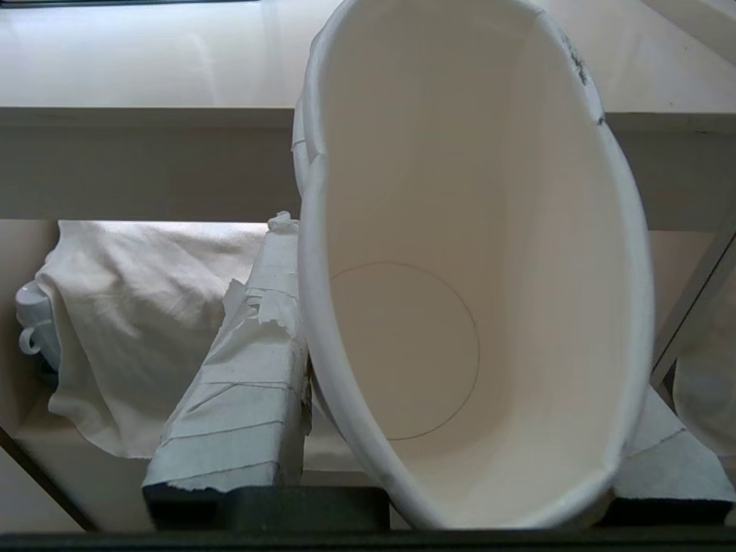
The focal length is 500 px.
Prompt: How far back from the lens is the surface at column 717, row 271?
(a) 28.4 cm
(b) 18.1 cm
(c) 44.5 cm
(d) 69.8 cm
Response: (c) 44.5 cm

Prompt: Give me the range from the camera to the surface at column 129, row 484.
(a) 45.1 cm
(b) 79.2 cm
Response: (b) 79.2 cm

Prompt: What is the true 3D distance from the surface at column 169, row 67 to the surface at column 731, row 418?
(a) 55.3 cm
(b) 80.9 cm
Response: (b) 80.9 cm

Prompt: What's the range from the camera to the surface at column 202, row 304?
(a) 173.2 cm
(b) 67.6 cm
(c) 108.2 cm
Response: (b) 67.6 cm

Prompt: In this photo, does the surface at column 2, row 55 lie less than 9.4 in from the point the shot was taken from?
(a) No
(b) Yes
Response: (a) No

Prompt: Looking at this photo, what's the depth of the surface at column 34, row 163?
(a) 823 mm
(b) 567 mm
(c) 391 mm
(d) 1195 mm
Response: (c) 391 mm

